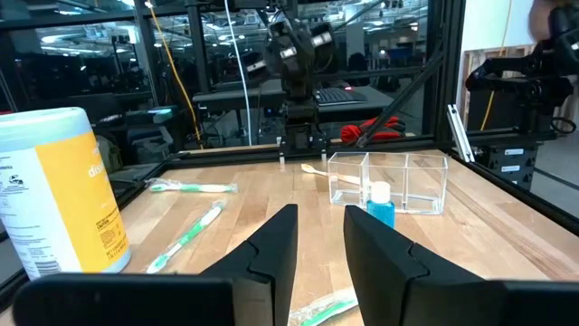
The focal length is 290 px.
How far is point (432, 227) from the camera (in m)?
0.427
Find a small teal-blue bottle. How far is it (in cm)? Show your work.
Position in the image: (381, 206)
Edge pixels: (367, 205), (393, 205)
Apparent span = 393 - 367 = 26 px
Actual span ≈ 3.2 cm
Depth = focal length * actual span / apparent span = 290 * 3.2 / 26 = 35.7 cm
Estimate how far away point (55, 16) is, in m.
2.658
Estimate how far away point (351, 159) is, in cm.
72.6
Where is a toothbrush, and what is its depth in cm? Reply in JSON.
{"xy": [157, 265], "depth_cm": 38.0}
